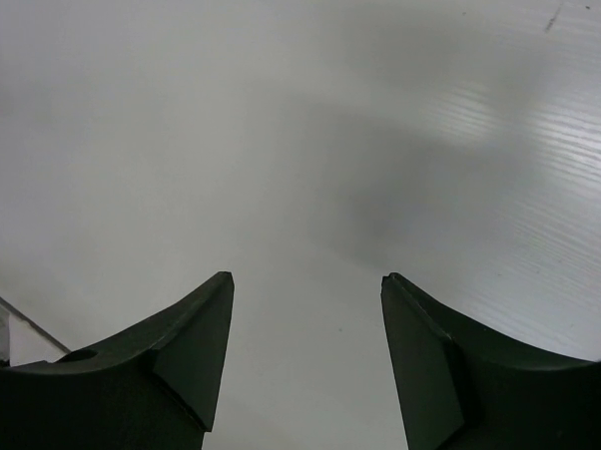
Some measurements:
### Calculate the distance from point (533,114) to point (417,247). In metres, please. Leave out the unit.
0.107

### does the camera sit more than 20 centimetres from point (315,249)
yes

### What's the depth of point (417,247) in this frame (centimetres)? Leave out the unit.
26.7

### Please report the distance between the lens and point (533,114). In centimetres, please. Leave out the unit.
21.7

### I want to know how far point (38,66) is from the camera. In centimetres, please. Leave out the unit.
39.9

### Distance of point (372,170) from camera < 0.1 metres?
no

